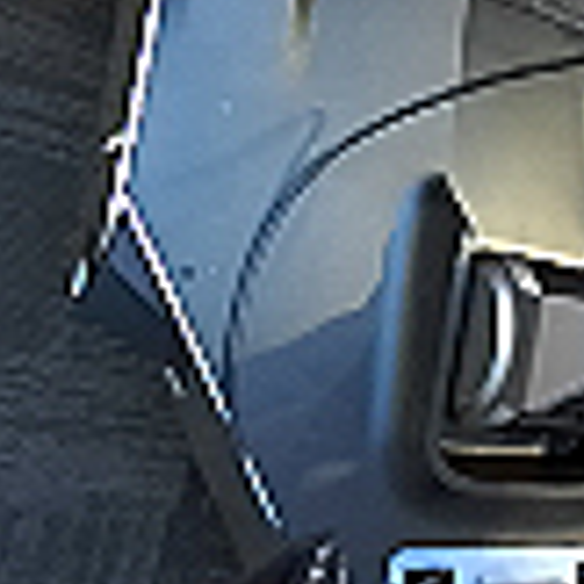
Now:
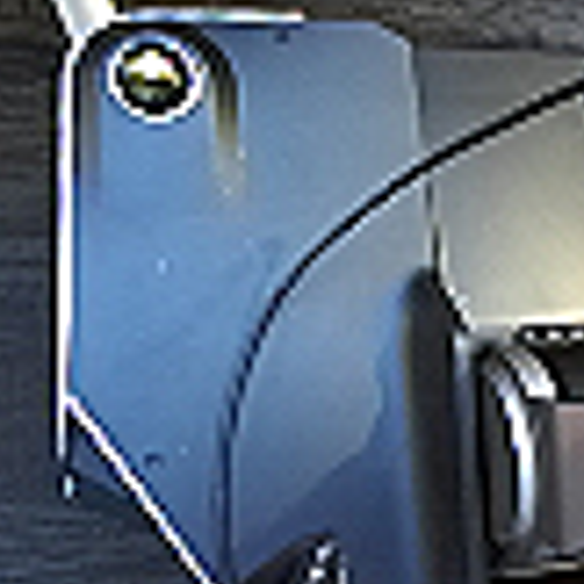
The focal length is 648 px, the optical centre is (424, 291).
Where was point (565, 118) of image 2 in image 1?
[570, 87]
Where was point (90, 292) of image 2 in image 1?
[160, 109]
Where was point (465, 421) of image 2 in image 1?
[454, 304]
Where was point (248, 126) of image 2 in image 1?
[323, 7]
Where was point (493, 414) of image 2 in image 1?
[482, 303]
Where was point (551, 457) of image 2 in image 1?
[529, 338]
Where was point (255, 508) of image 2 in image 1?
[264, 334]
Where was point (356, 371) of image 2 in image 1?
[368, 244]
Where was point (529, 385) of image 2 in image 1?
[521, 281]
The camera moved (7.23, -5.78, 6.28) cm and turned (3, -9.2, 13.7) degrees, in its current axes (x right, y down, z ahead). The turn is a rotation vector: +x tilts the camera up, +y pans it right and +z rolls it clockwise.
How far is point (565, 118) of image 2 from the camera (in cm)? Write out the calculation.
Same point in image 1: (570, 87)
Lens distortion: small
With the camera's turn undone = (570, 87) rotated by (-3, 9.2, -13.7) degrees = (629, 73)
Shift in x = 629 - 565 = 64 px
Pixels from centre = 629 - 424 = 205 px
Depth = (focal length * move right - pixels from centre * move ahead) / shift = (648 * 7.23 - 205 * 6.28) / 64 = (4685.04 - 1287.4) / 64 = 3397.64 / 64 = 53.1 cm
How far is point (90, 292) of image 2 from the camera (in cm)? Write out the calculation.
Same point in image 1: (160, 109)
Lens distortion: small
With the camera's turn undone = (160, 109) rotated by (-3, 9.2, -13.7) degrees = (247, 205)
Shift in x = 247 - 90 = 157 px
Pixels from centre = 247 - 424 = -177 px
Depth = (focal length * move right - pixels from centre * move ahead) / shift = (648 * 7.23 - (-177) * 6.28) / 157 = (4685.04 - (-1111.56)) / 157 = 5796.6 / 157 = 36.9 cm
